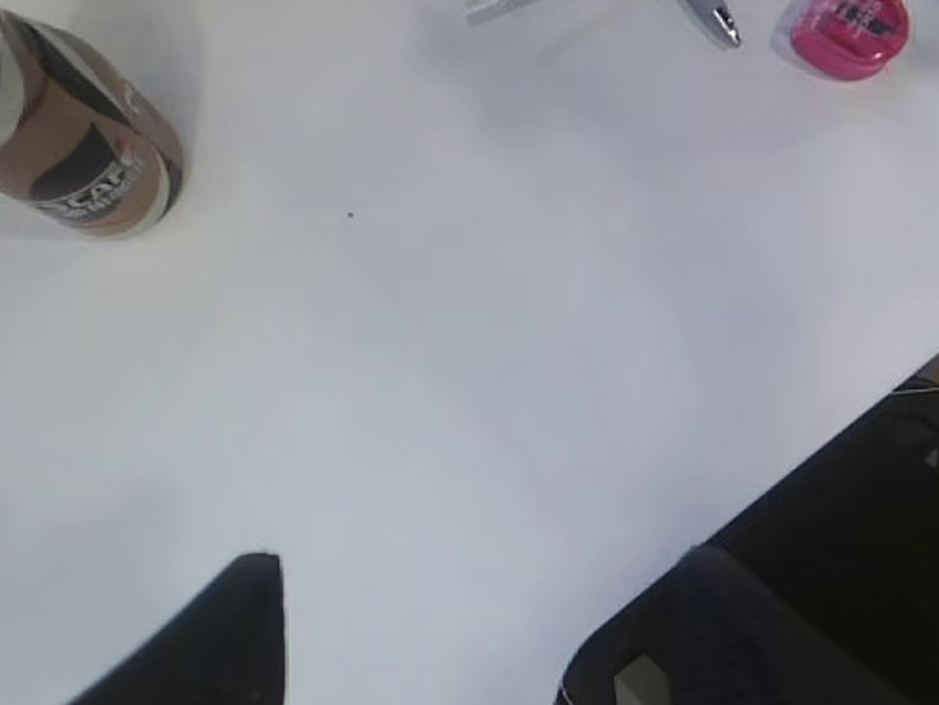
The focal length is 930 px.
1. Where's the bottle @ (31, 107) relative to the claw, left or right?
To line up with the bottle @ (31, 107), the gripper must shift left.
2. How far must you still advance to be level with the bottle @ (31, 107)? Answer in mm.
Looking down the gripper's axis, the fingertips are behind the bottle @ (31, 107) by 185 millimetres.
3. What vertical jog, in the gripper frame, puts the fingertips in line with the bottle @ (31, 107)? Answer in mm.
Seen from the wrist camera, the bottle @ (31, 107) sits off the gripper axis vertically, at 46 millimetres up.
